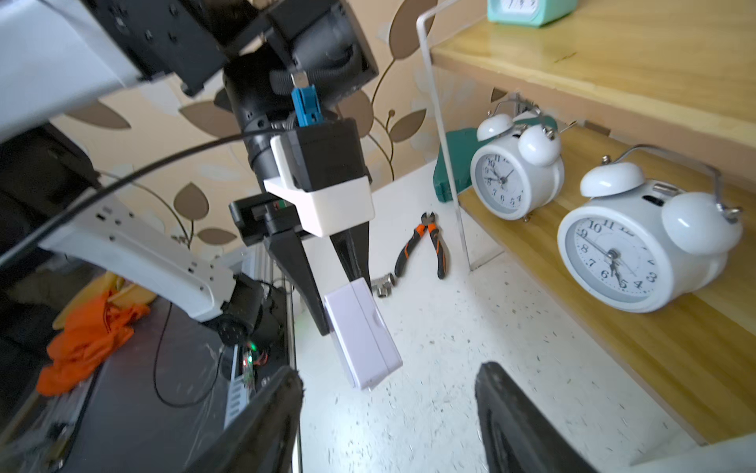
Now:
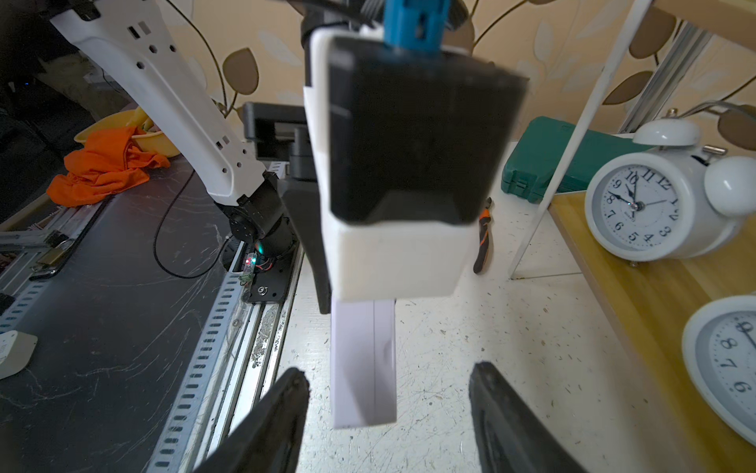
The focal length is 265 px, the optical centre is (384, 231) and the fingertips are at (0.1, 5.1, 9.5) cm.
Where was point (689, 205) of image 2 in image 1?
[520, 168]
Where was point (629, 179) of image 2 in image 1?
[490, 164]
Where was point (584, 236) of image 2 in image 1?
[487, 215]
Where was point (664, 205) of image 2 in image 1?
[514, 173]
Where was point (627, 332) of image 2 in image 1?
[535, 272]
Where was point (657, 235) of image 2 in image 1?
[522, 194]
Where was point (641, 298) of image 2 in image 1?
[538, 242]
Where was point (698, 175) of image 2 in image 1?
[515, 147]
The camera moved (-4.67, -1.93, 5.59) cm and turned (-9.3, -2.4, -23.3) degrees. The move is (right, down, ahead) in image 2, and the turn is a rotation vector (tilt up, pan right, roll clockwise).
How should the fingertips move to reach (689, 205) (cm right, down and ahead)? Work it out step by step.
Match in image 1: (520, 168)
Lens distortion: small
With the camera's turn undone = (520, 168) rotated by (9.3, 2.4, 23.3) degrees = (563, 186)
Parallax in x = 563 - 689 = -126 px
Pixels from centre = 563 - 384 = 179 px
Depth = (focal length × move right - pixels from centre × move ahead) / parallax = (265 × (-4.67) - 179 × 5.59) / (-126) = (-1237.55 - 1000.61) / (-126) = -2238.16 / (-126) = 17.8 cm
Right of the camera ≈ 20.6 cm
Down from the camera ≈ -1.6 cm
From the fingertips = (right, down, depth) - fingertips = (20.6, -1.6, 17.8) - (0.1, 5.1, 9.5) = (20.5, -6.7, 8.3) cm
Between the fingers? no
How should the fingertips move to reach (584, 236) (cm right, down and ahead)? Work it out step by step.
Match in image 1: (487, 215)
Lens distortion: small
With the camera's turn undone = (487, 215) rotated by (9.3, 2.4, 23.3) degrees = (507, 218)
Parallax in x = 507 - 584 = -77 px
Pixels from centre = 507 - 384 = 123 px
Depth = (focal length × move right - pixels from centre × move ahead) / parallax = (265 × (-4.67) - 123 × 5.59) / (-77) = (-1237.55 - 687.57) / (-77) = -1925.12 / (-77) = 25.0 cm
Right of the camera = (x - centre x) × depth / focal length = (584 - 384) × 25.0 / 265 = 18.9 cm
Down from the camera = (y - centre y) × depth / focal length = (236 - 231) × 25.0 / 265 = 0.5 cm
From the fingertips = (right, down, depth) - fingertips = (18.9, 0.5, 25.0) - (0.1, 5.1, 9.5) = (18.8, -4.6, 15.5) cm
Between the fingers? no
